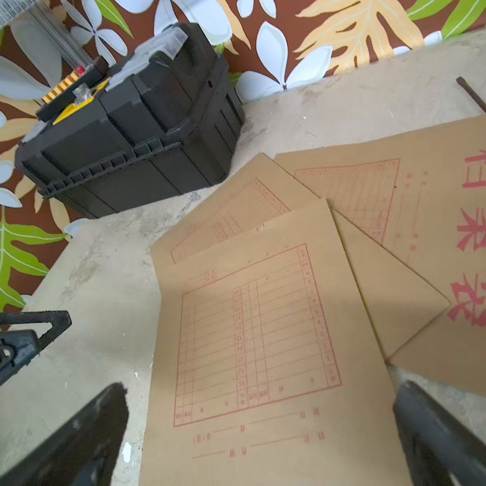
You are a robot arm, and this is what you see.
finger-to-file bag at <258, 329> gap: 0.184m
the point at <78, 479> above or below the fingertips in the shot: below
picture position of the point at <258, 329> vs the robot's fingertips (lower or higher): higher
